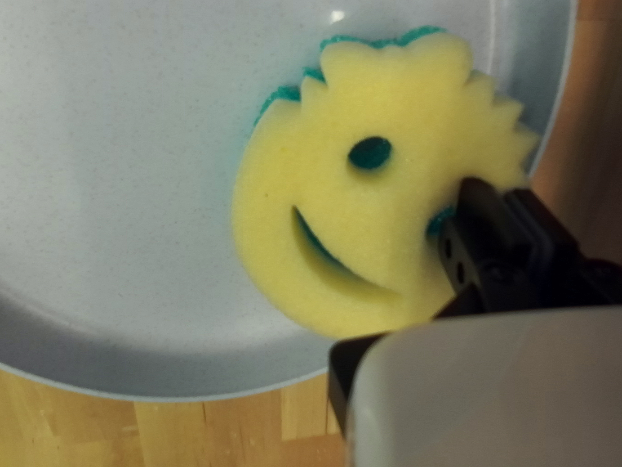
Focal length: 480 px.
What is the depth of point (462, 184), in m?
0.15
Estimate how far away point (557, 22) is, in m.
0.16
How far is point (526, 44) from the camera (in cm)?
17.3
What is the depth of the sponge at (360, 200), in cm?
15.3
